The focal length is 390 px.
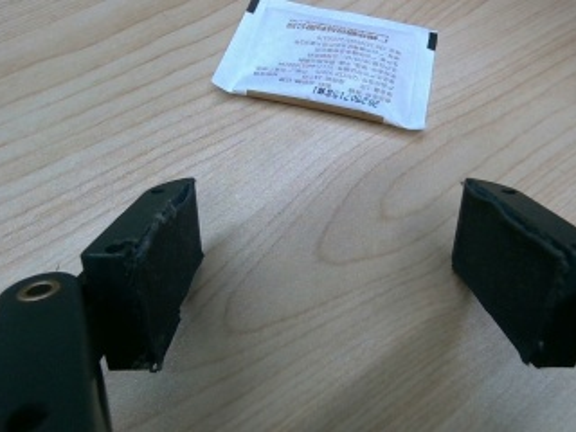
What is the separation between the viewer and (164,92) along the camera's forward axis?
0.129 meters

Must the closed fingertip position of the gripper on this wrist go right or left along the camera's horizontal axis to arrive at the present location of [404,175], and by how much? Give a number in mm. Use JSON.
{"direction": "right", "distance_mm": 20}

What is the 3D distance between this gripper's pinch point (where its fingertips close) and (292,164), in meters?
0.022

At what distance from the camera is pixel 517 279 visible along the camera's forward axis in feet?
0.228

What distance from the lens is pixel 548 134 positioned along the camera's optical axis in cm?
11.9

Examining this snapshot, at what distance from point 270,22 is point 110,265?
0.369 ft

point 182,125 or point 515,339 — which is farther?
point 182,125

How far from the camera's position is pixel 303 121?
123 mm

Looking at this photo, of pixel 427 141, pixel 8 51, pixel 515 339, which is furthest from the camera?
pixel 8 51

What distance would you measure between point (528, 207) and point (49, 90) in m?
0.143

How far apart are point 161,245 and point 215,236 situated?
0.111ft

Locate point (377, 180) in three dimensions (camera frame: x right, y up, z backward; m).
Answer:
(0.026, 0.010, -0.113)

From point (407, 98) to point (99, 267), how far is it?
0.104 m

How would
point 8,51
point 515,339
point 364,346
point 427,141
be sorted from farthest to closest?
point 8,51
point 427,141
point 364,346
point 515,339

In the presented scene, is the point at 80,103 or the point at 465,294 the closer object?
the point at 465,294

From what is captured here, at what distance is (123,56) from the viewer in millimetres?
137

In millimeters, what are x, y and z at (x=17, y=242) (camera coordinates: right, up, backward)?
(-73, -7, -108)

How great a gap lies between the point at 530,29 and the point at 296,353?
141 mm

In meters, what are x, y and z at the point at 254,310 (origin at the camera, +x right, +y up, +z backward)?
(-0.008, -0.024, -0.098)

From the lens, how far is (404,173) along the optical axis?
0.374 ft

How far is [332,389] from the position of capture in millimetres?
89

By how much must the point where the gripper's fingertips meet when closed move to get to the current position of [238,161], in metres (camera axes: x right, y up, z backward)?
(-0.029, 0.018, -0.006)

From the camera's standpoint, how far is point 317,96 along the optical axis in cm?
12.3

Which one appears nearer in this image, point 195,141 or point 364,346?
point 364,346

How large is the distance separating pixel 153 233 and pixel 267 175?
0.050m

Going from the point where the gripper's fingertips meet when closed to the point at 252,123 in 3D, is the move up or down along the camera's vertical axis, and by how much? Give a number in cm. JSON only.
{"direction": "up", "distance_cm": 3.1}

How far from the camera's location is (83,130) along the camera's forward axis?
12.4cm
